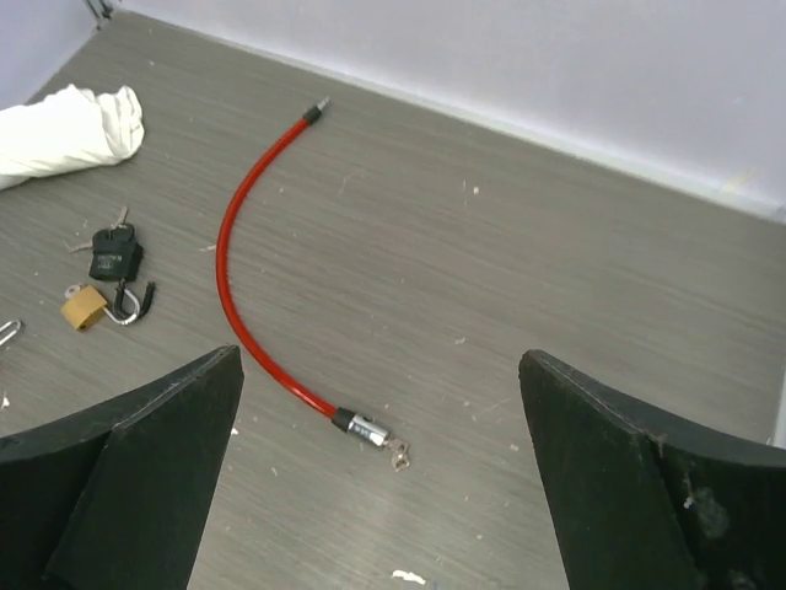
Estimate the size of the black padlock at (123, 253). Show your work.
Actual size: about 6.0 cm
Endpoints: (92, 250), (141, 255)
Apparent size = sqrt((141 - 92)^2 + (255 - 250)^2) = 49 px
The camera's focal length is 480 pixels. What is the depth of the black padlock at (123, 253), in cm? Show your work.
Distance from the camera = focal length * actual size / apparent size = 480 * 6.0 / 49 = 58.8 cm
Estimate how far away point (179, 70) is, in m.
0.765
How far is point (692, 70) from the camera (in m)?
0.514
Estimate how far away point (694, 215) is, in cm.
60.3
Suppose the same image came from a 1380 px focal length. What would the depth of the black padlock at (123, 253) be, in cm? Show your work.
Distance from the camera = focal length * actual size / apparent size = 1380 * 6.0 / 49 = 169.0 cm
